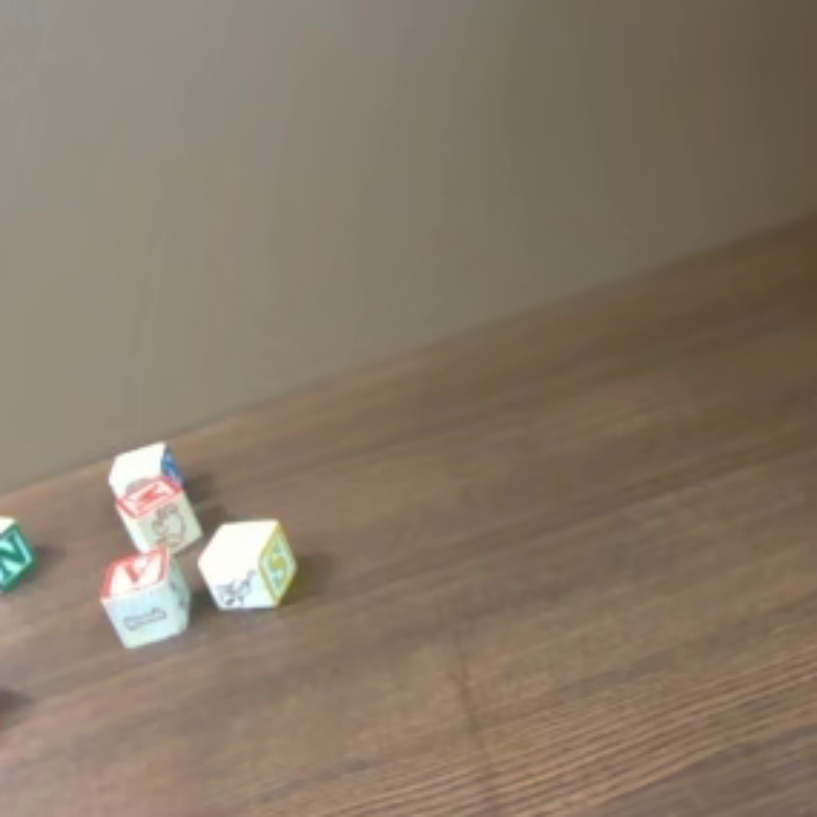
Hey, how wide's the pale cube @ x=245, y=563? [meters]
0.042 m.
